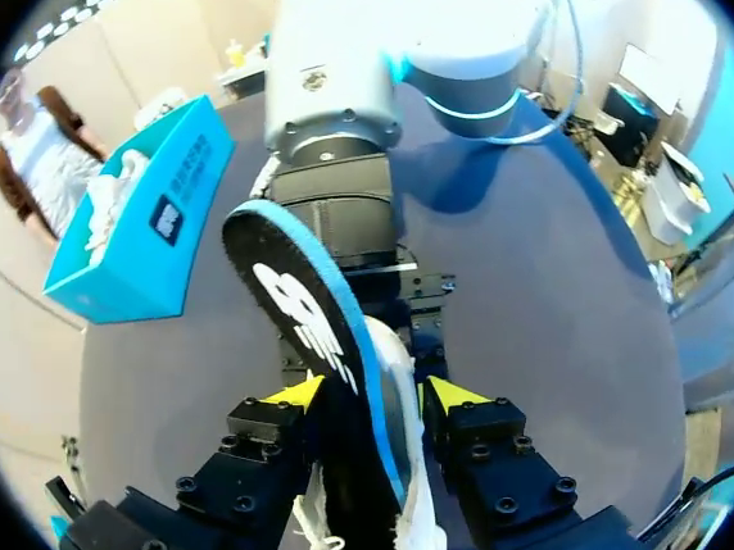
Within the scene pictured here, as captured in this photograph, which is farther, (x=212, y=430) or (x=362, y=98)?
(x=212, y=430)

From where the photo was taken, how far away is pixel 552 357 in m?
0.210

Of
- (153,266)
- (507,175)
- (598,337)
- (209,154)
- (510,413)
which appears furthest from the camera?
(209,154)

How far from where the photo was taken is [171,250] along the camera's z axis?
0.284 meters

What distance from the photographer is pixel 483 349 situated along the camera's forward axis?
228mm

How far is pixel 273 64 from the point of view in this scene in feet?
0.454

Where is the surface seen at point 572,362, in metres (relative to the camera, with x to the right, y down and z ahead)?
(0.203, 0.087, 0.202)

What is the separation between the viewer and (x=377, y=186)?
14.2cm

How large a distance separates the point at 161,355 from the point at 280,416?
0.314m

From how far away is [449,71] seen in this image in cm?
14.6

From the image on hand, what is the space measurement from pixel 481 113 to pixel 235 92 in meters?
1.659

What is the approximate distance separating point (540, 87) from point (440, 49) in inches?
75.14

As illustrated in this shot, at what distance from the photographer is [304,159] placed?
15.3 cm

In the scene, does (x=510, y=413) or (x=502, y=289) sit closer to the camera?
(x=510, y=413)

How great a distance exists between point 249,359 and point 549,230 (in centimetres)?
37.5

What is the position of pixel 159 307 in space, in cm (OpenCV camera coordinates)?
(-25.7, 3.9, 26.3)

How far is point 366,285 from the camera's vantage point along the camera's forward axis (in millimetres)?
163
